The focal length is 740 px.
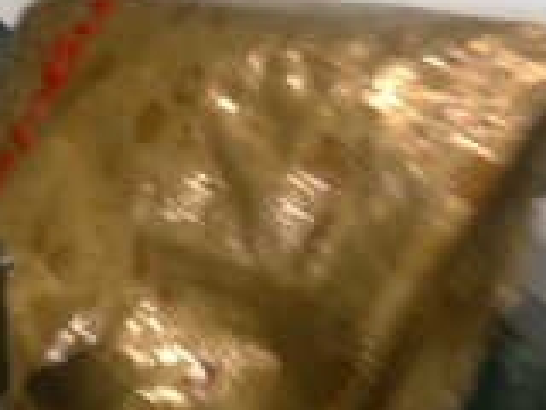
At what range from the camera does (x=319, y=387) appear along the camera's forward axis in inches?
3.20

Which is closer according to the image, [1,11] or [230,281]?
[230,281]

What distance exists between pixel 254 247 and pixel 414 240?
20 mm

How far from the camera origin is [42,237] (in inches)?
4.44

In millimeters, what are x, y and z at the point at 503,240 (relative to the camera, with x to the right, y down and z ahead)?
(22, 4, 78)

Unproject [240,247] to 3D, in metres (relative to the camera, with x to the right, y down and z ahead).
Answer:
(-0.004, 0.005, 0.090)

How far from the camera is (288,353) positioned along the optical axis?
0.276 ft

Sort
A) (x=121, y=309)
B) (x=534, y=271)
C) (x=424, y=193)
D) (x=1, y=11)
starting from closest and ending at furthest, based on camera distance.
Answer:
1. (x=424, y=193)
2. (x=121, y=309)
3. (x=534, y=271)
4. (x=1, y=11)

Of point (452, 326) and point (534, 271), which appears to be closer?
point (452, 326)

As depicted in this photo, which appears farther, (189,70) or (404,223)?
(189,70)

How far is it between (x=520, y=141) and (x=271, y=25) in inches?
1.45

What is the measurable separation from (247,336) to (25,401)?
0.109 ft

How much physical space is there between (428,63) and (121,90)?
5.0 cm

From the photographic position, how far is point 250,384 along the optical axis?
85 millimetres

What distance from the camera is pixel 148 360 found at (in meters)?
0.092

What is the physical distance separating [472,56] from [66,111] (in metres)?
0.067

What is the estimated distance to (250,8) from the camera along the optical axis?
0.104 m

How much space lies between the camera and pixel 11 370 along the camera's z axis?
9.9 centimetres

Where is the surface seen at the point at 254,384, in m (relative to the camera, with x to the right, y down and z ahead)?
(-0.002, 0.021, 0.085)

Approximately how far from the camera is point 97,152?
0.112m

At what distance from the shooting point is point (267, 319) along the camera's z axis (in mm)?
86

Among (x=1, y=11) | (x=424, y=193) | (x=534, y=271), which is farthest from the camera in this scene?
(x=1, y=11)

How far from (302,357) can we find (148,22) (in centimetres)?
5.9
